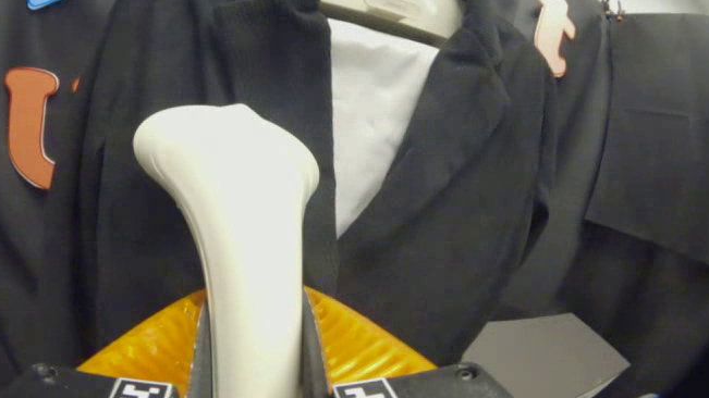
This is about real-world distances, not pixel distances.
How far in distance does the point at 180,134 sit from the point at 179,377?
105 mm

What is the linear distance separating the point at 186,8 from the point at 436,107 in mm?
183

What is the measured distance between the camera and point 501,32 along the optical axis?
0.259 meters

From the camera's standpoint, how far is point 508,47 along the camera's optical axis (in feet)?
0.855

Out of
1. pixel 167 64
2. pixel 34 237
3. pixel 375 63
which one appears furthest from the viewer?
pixel 34 237

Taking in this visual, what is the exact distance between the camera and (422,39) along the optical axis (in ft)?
0.785

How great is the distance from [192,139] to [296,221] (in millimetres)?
57

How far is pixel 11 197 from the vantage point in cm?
51.2

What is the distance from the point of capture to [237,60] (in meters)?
0.181

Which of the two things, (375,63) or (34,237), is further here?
(34,237)

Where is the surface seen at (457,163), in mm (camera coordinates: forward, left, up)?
(238, -74, 26)

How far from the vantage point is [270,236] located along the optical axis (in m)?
0.126

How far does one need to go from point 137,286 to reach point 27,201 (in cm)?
68.4

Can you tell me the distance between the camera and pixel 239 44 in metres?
0.179

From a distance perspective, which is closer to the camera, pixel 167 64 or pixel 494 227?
pixel 167 64

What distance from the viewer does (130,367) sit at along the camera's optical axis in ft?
0.242

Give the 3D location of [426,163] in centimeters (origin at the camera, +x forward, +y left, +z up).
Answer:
(22.9, -4.8, 2.5)

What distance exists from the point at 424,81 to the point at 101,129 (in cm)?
22.1

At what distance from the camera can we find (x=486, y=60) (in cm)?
23.5

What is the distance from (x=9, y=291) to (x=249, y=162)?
103.0 centimetres

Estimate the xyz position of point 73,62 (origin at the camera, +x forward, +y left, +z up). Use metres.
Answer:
(0.476, 0.545, 0.303)

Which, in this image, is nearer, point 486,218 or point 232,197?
point 232,197

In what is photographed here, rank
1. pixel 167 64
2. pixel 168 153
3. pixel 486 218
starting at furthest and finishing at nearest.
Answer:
pixel 486 218
pixel 167 64
pixel 168 153
